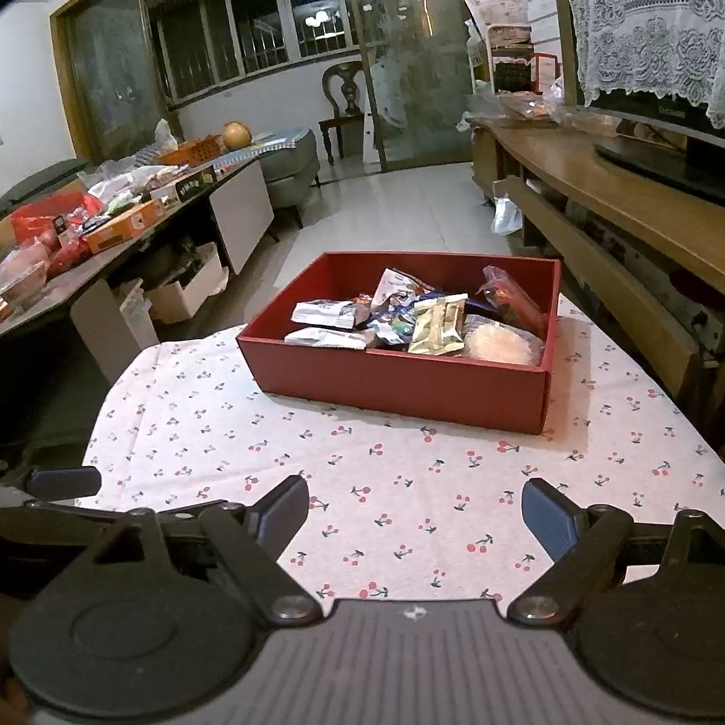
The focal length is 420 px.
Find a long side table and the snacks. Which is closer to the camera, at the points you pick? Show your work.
Long side table: pixel (64, 295), depth ≈ 46.9 cm
Snacks: pixel (439, 323), depth ≈ 35.1 cm
Compare the depths: 35.1 < 46.9
Answer: snacks
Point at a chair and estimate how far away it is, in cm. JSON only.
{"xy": [349, 106], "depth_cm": 307.8}
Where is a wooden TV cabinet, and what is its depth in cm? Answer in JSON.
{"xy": [689, 235], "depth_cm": 32.8}
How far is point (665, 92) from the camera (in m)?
0.471
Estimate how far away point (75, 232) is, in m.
0.726
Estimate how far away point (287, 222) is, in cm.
185.5
